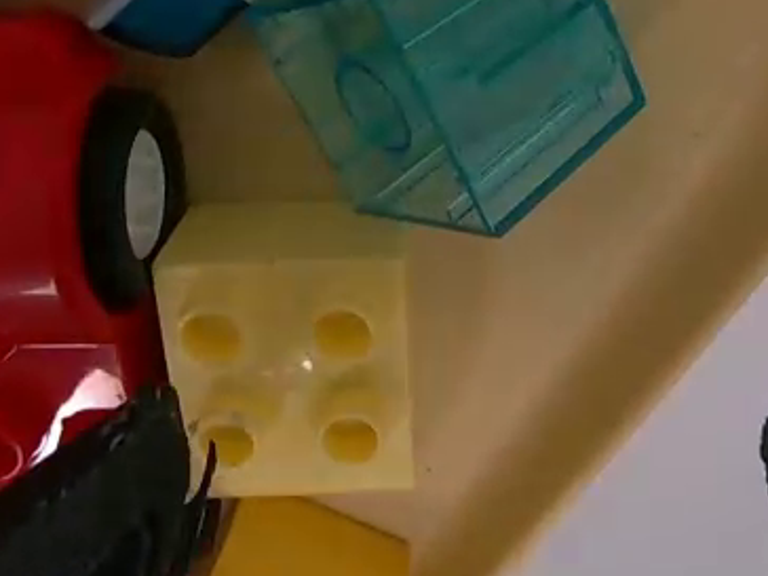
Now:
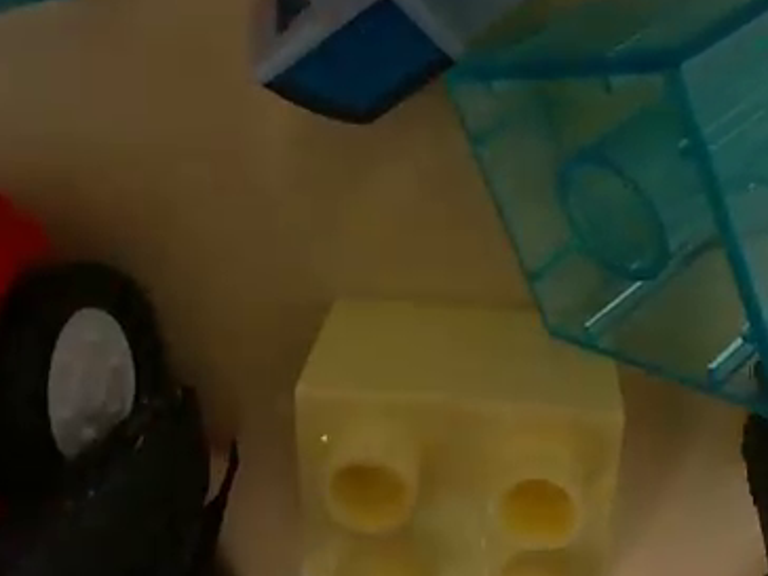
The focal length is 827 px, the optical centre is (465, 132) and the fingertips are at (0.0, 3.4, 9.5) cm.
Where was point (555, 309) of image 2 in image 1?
[355, 188]
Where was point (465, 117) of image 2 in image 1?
[266, 45]
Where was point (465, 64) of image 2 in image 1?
[257, 5]
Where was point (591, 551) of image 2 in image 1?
[392, 362]
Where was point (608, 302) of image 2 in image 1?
[396, 178]
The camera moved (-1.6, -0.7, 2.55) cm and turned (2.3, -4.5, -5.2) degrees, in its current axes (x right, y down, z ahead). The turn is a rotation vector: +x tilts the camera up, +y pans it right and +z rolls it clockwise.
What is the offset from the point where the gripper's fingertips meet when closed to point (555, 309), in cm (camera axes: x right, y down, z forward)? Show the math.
Same point in image 1: (355, 188)
Lens distortion: small
Corrected for the turn = (355, 188) rotated by (-2.3, 4.5, 5.2) degrees = (414, 214)
Shift in x = 414 - 555 = -141 px
Pixels from centre = 414 - 465 = -51 px
Depth = (focal length · move right - pixels from centre · move ahead) / shift = (827 · (-1.6) - (-51) · 2.55) / (-141) = (-1323.2 - (-130.05)) / (-141) = -1193.15 / (-141) = 8.5 cm
Right of the camera = (x - centre x) · depth / focal length = (555 - 465) · 8.5 / 827 = 0.9 cm
Down from the camera = (y - centre y) · depth / focal length = (309 - 132) · 8.5 / 827 = 1.8 cm
From the fingertips = (right, down, depth) - fingertips = (0.9, 1.8, 8.5) - (0.0, 3.4, 9.5) = (0.9, -1.6, -1.0) cm
Between the fingers? no
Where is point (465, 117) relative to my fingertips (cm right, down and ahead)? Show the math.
Same point in image 1: (266, 45)
Lens distortion: small
Corrected for the turn = (266, 45) rotated by (-2.3, 4.5, 5.2) degrees = (341, 65)
Shift in x = 341 - 465 = -124 px
Pixels from centre = 341 - 465 = -124 px
Depth = (focal length · move right - pixels from centre · move ahead) / shift = (827 · (-1.6) - (-124) · 2.55) / (-124) = (-1323.2 - (-316.2)) / (-124) = -1007 / (-124) = 8.1 cm
Right of the camera = (x - centre x) · depth / focal length = (465 - 465) · 8.1 / 827 = 0.0 cm
Down from the camera = (y - centre y) · depth / focal length = (117 - 132) · 8.1 / 827 = -0.1 cm
From the fingertips = (right, down, depth) - fingertips = (0.0, -0.1, 8.1) - (0.0, 3.4, 9.5) = (0.0, -3.5, -1.4) cm
Between the fingers? no
